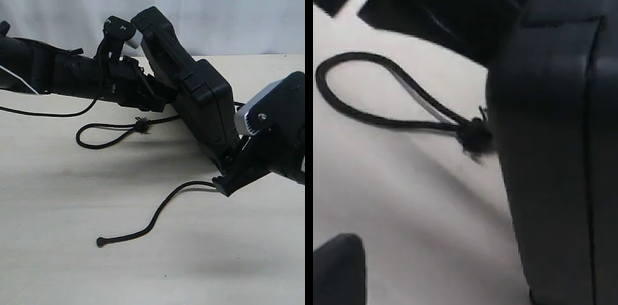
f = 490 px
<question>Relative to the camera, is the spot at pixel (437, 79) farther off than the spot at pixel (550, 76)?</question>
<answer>yep</answer>
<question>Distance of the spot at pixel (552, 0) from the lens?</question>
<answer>16.0 centimetres</answer>
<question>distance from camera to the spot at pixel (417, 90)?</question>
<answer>41.4 centimetres</answer>
